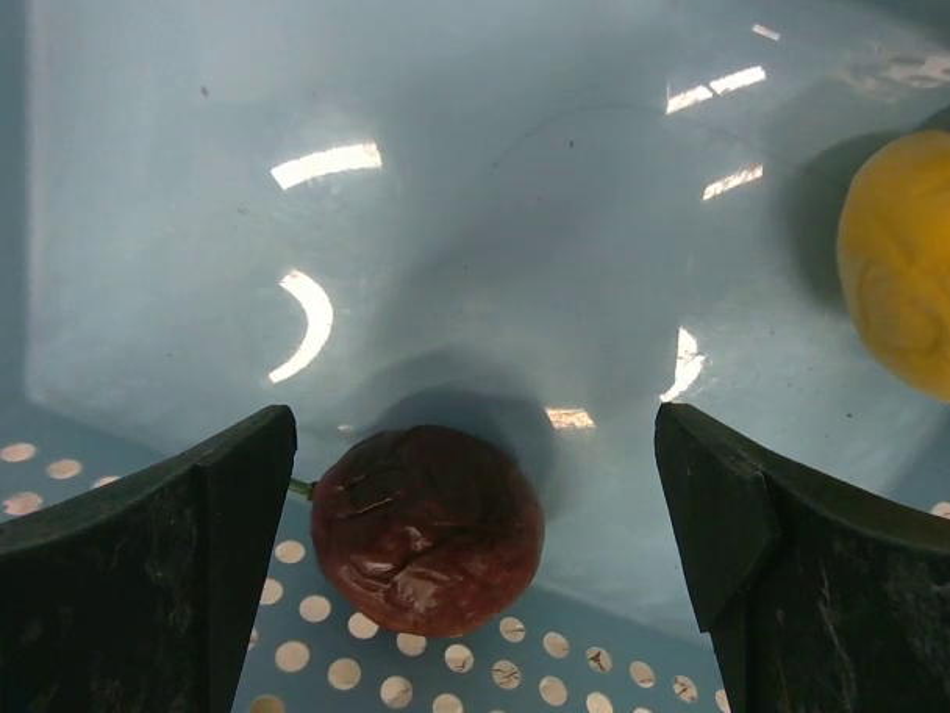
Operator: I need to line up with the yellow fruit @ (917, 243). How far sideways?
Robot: Something like 8.6cm to the right.
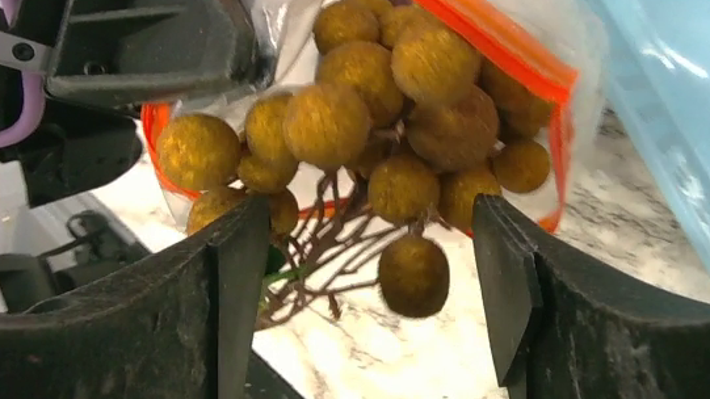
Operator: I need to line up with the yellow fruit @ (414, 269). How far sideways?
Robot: Something like 1.2cm to the right.
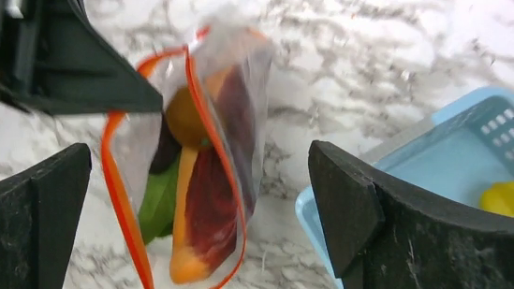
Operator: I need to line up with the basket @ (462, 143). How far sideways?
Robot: Something like 26.3cm to the right.
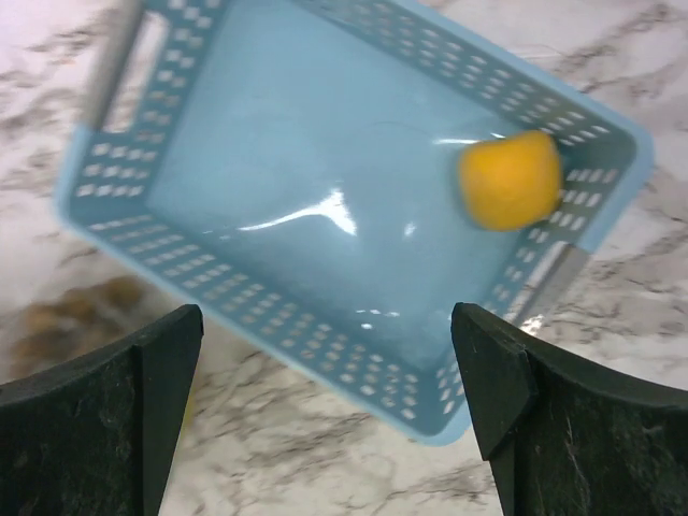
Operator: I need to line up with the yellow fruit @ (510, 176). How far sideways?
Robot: Something like 10.5cm to the right.
